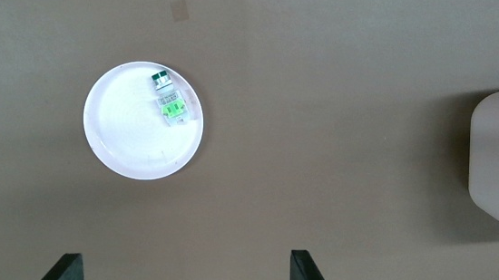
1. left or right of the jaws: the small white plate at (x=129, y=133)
left
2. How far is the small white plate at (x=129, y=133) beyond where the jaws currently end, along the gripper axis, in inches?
15.7 in
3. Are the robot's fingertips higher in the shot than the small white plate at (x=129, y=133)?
no
